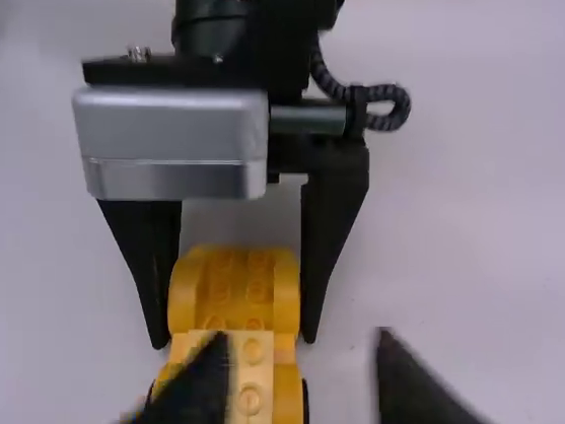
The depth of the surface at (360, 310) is 19.9cm.
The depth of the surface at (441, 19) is 35.6cm.
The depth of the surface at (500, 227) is 23.1cm.
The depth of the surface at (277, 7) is 11.0cm.
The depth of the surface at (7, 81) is 27.8cm.
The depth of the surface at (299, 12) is 11.2cm.
